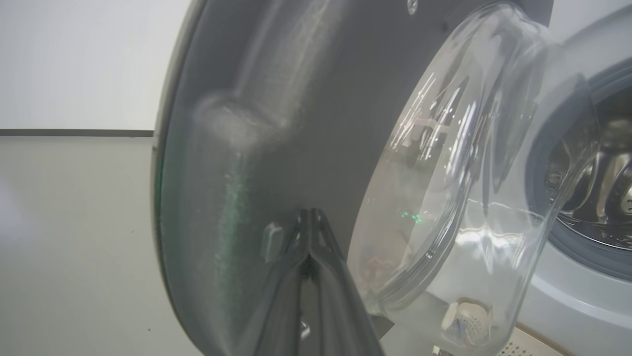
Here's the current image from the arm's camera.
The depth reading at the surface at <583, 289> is 0.380 m.
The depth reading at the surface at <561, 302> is 0.402 m.
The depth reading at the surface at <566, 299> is 0.396 m.
